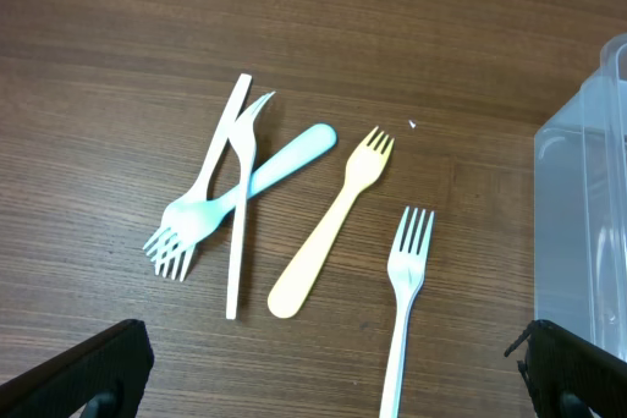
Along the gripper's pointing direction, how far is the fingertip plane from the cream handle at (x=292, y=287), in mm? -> Approx. 142 millimeters.
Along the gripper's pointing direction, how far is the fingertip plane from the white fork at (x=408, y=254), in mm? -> Approx. 165 millimeters.
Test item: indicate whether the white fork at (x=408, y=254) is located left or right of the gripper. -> Pretty sure it's right.
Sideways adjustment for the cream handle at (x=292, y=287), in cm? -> 3.2 centimeters left to line up with the cream handle at (x=292, y=287).
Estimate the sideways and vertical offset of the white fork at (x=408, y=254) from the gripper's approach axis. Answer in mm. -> The in-plane displacement from the gripper axis to the white fork at (x=408, y=254) amounts to 48 millimeters right and 87 millimeters down.
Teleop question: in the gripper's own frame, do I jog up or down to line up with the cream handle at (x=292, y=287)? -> To aim directly at the cream handle at (x=292, y=287), the end effector must shift, in its own frame, down.
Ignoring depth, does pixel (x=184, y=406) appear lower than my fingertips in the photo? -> Yes.
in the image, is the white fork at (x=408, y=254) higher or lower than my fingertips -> In the image, the white fork at (x=408, y=254) appears higher than the fingertips.
